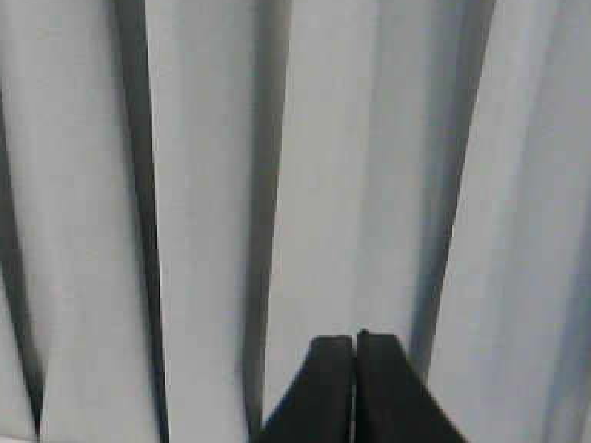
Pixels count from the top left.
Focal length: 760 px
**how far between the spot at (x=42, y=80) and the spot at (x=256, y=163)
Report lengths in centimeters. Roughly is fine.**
15 cm.

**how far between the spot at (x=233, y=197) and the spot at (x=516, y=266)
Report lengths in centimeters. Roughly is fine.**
21 cm.

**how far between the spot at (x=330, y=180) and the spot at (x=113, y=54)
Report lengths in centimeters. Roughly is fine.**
18 cm.

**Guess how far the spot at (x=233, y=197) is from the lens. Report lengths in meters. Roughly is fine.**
0.55 m.

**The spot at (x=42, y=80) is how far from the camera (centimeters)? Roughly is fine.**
53 cm.

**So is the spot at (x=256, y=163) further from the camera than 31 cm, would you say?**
Yep.

